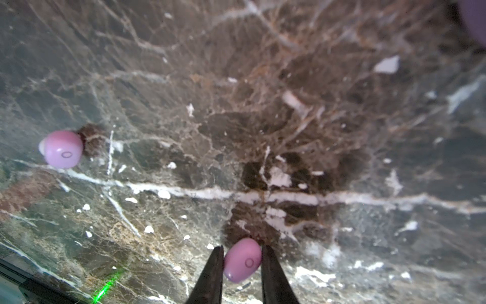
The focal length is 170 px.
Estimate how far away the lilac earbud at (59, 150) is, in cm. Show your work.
Physical size ≈ 2.0 cm
Edge pixels: (55, 167), (65, 130)
Size in pixels = √((65 − 55)² + (167 − 130)²) = 38 px
Distance from the camera = focal length × physical size / size in pixels = 170 × 2.0 / 38 = 8.9 cm
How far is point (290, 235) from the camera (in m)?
0.09
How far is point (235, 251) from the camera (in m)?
0.09
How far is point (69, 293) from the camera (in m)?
0.21
